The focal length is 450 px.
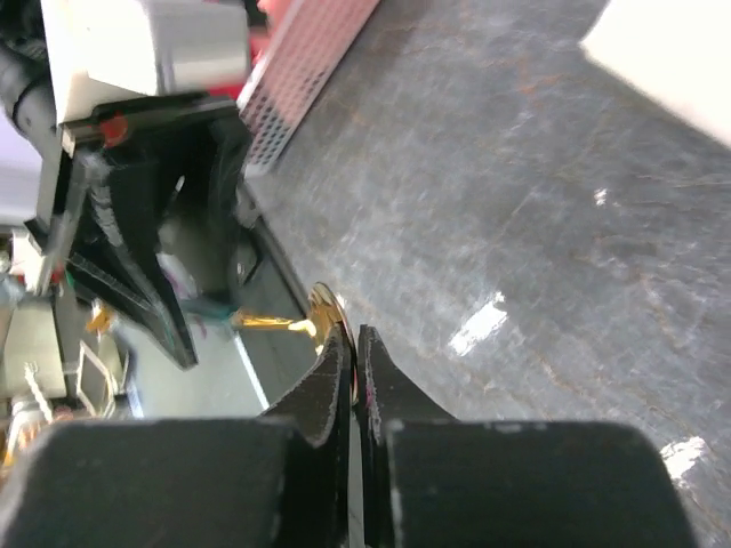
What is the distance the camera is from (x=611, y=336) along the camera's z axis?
0.291 m

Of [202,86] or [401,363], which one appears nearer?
[202,86]

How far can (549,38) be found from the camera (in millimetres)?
327

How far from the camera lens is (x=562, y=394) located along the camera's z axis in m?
0.311

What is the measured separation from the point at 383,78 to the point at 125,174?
0.335 metres

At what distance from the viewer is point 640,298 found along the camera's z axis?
0.281 m

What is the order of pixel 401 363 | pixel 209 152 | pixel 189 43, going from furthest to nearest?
1. pixel 401 363
2. pixel 209 152
3. pixel 189 43

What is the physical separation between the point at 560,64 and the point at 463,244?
15.0 cm

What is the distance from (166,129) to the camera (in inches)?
7.14

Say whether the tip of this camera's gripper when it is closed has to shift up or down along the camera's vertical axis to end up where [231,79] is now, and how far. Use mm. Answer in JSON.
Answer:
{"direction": "up", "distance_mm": 87}

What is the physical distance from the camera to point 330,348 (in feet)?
0.394

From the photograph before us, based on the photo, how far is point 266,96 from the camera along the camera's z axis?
0.445 m

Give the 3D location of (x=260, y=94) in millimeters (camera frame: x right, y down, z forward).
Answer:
(-101, -178, 436)

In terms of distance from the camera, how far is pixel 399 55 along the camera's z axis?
428 millimetres

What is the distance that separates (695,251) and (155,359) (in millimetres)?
782

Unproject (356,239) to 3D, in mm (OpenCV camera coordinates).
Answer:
(-7, -37, 456)

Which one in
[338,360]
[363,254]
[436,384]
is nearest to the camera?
[338,360]

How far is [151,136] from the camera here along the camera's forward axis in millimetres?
178

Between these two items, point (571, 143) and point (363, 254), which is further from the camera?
point (363, 254)

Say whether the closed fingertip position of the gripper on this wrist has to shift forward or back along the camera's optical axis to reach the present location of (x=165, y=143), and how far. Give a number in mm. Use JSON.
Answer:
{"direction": "forward", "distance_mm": 38}

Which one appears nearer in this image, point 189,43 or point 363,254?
point 189,43

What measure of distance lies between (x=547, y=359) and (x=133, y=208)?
279mm

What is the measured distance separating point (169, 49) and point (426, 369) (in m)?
0.320

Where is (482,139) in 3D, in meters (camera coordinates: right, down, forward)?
(0.097, -0.110, 0.362)

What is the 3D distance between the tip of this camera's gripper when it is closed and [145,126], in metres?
0.120

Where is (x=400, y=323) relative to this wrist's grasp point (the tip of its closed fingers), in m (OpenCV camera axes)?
(0.036, 0.024, 0.265)

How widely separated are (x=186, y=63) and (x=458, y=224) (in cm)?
27.6
